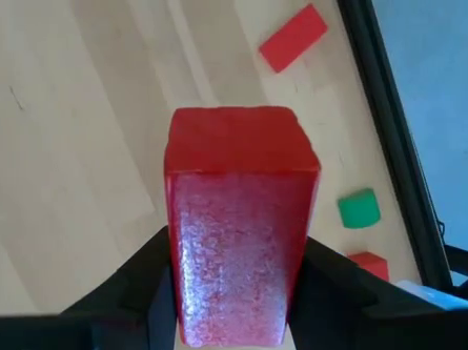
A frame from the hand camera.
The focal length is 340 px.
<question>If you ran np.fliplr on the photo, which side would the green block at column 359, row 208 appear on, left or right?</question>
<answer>Left</answer>
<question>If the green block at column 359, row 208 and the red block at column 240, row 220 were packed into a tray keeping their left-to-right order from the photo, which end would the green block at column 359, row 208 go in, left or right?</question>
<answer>Right</answer>
